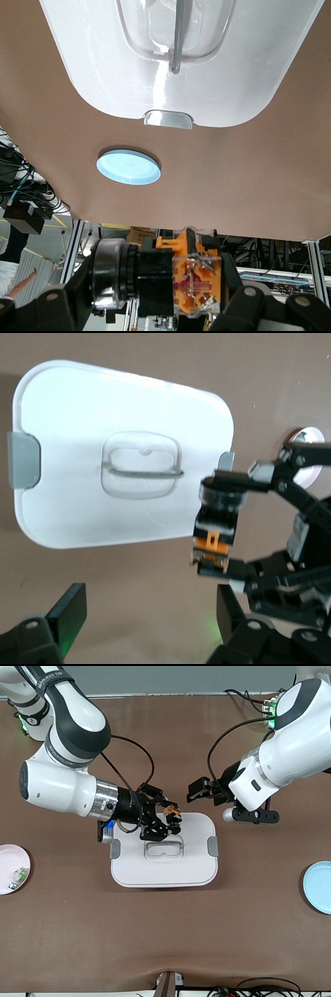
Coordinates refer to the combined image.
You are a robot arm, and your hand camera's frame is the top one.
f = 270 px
Question: Please compute the straight-line distance between the point at (85, 128) and the switch at (196, 281). A rough figure will do.
Answer: ~0.59 metres

Question: So which is further, the point at (94, 84) or the switch at (196, 281)?
Answer: the point at (94, 84)

Question: what's the real distance the point at (135, 279) to the point at (287, 60)
A rough figure will do.
Answer: ~0.24 metres

